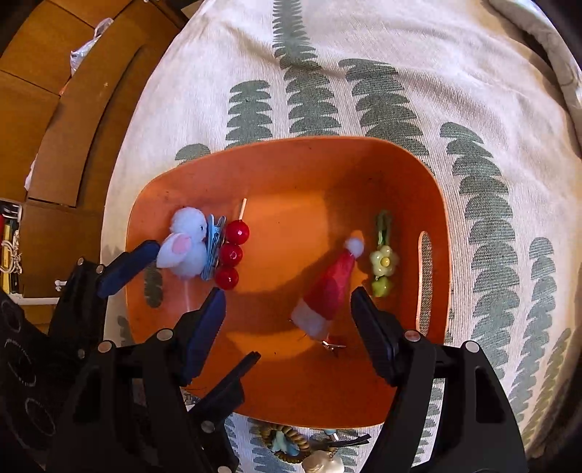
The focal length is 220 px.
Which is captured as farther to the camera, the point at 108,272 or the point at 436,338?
the point at 108,272

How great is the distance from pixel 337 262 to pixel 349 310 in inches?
1.48

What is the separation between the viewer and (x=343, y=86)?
0.166 metres

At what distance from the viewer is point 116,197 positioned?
0.249 metres

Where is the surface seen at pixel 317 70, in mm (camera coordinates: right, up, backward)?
(28, 153, -169)

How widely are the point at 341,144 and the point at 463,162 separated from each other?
103 millimetres

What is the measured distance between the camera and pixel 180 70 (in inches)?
9.23

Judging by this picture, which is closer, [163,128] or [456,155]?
[456,155]

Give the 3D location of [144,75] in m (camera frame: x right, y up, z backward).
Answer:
(-0.665, 0.737, -0.691)

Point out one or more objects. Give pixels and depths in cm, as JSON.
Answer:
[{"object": "leaf-patterned bedspread", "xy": [364, 73], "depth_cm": 14.9}, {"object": "green flower clip", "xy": [384, 262], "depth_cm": 13.3}, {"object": "orange tray", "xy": [291, 167], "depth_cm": 13.3}, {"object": "red bead stick", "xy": [231, 255], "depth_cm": 16.8}, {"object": "red Santa-hat clip", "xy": [327, 295], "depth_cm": 13.4}, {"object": "white plush bunny clip", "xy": [186, 247], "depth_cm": 15.5}]

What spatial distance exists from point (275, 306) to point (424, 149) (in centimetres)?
16.2

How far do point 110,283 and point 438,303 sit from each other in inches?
7.47

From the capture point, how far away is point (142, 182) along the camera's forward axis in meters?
0.222

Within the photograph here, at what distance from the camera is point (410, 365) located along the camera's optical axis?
0.192 feet

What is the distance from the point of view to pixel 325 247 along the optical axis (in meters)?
0.159

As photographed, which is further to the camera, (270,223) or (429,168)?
(270,223)

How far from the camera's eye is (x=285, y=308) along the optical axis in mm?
162

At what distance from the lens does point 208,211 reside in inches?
7.34
